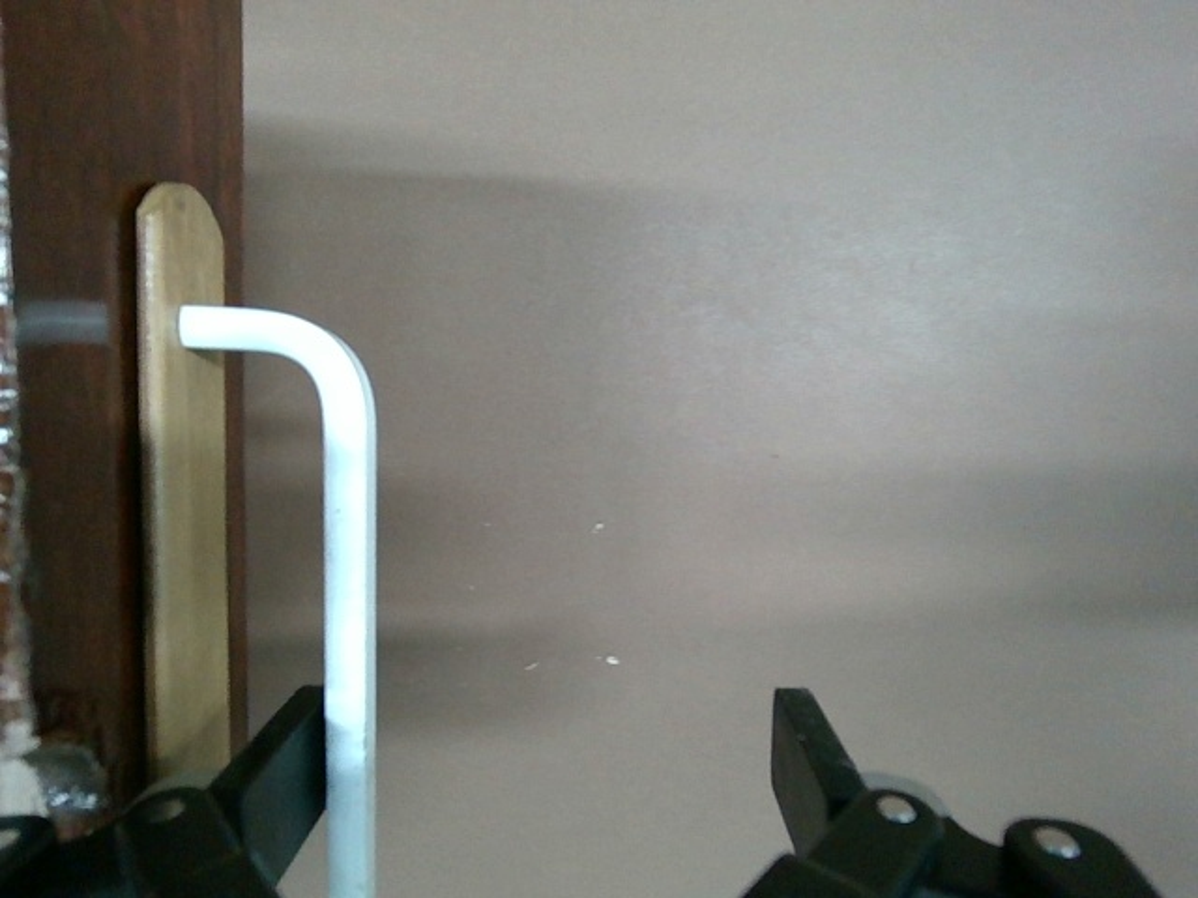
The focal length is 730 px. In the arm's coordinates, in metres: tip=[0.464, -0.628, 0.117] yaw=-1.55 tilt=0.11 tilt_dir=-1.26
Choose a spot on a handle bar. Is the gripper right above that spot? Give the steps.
Handle bar: pixel (349, 618)
Where the gripper would land: (545, 595)
Offset right in the image ~ -0.038 m
Offset up in the image ~ 0.037 m, ignoring height (the point only appears below the landing spot because of the viewpoint)
Image right, in the arm's axes = (cos(yaw), sin(yaw)) = (cos(-1.55), sin(-1.55)) = (0.021, -1.000)
Image up, in the arm's axes = (-sin(yaw), cos(yaw)) = (1.000, 0.021)
Move = offset right * image right + offset up * image up = -0.038 * (0.021, -1.000) + 0.037 * (1.000, 0.021) = (0.036, 0.039) m
Target = tip + move = (0.464, -0.628) + (0.036, 0.039) = (0.500, -0.589) m
Distance to move = sqrt(0.036**2 + 0.039**2) = 0.053 m
Lined up (within 0.02 m)? 0.053 >= 0.02, so no
